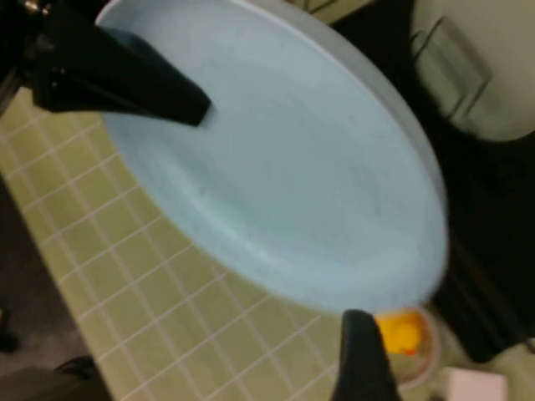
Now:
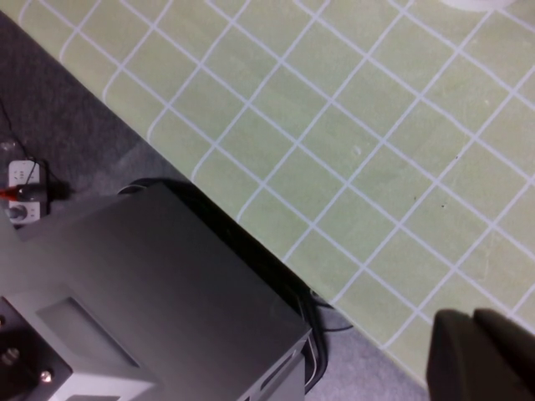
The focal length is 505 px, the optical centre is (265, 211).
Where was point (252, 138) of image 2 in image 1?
out of view
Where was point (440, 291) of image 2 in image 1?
out of view
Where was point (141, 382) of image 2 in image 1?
out of view
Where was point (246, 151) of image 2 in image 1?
out of view
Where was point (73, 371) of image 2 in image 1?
out of view
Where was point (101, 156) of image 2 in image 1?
[60, 323]
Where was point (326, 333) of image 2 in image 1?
out of view
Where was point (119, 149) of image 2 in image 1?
hidden
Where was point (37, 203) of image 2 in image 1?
out of view
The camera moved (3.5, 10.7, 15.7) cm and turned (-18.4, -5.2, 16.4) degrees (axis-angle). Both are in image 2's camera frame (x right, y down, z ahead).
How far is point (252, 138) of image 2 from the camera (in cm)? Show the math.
In image 1: out of view, so can't triangulate
Depth by eye: about 38.6 cm
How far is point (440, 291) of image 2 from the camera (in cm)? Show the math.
In image 1: out of view, so can't triangulate
Depth by eye: about 36.7 cm
